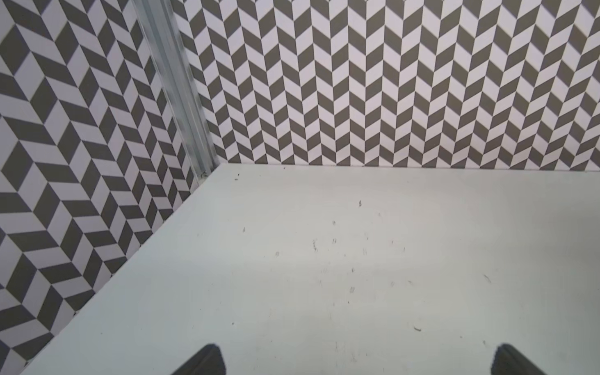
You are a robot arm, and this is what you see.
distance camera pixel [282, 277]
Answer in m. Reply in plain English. Around 0.280 m.
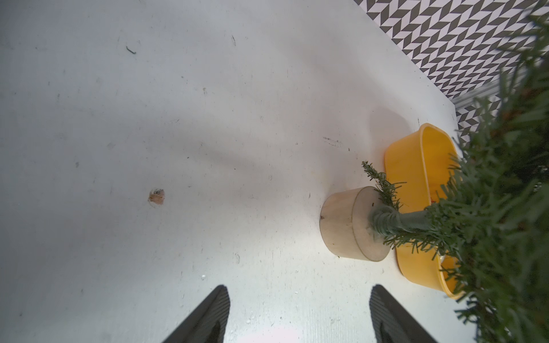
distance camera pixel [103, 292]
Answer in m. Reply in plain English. Around 0.123 m.
